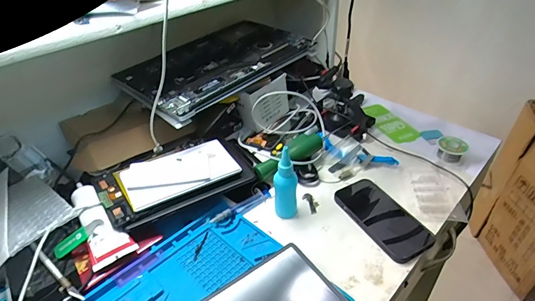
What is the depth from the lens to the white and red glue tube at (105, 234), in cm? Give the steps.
Edges: (77, 183), (119, 258)
Physical span parallel to the image plane ≈ 12.6 cm
Span in the image = sqrt((119 - 77)^2 + (258 - 183)^2) = 86 px
Focal length ≈ 350 px
Distance from the camera = focal length * physical span / span in the image = 350 * 12.6 / 86 = 51.3 cm
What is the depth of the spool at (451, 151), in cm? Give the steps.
Edges: (438, 148), (469, 148)
Physical span parallel to the image plane ≈ 5.6 cm
Span in the image = 469 - 438 = 31 px
Distance from the camera = focal length * physical span / span in the image = 350 * 5.6 / 31 = 63.2 cm
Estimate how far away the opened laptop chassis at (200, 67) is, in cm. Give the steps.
Edges: (143, 104), (304, 37)
Physical span parallel to the image plane ≈ 35.2 cm
Span in the image = sqrt((304 - 143)^2 + (104 - 37)^2) = 174 px
Distance from the camera = focal length * physical span / span in the image = 350 * 35.2 / 174 = 70.8 cm
